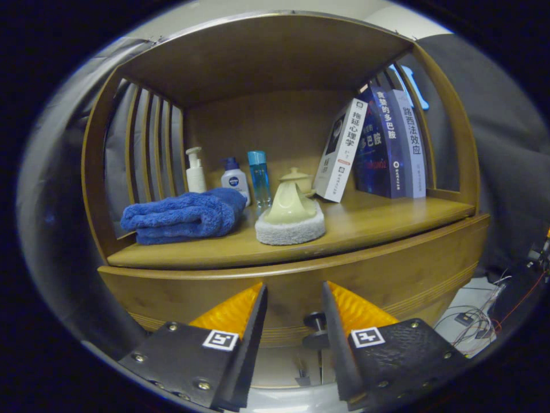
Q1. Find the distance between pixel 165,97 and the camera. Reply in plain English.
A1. Looks like 341 millimeters.

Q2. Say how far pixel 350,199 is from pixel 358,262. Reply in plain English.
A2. Somewhere around 246 millimeters.

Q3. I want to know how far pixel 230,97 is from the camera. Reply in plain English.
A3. Its depth is about 453 millimeters.

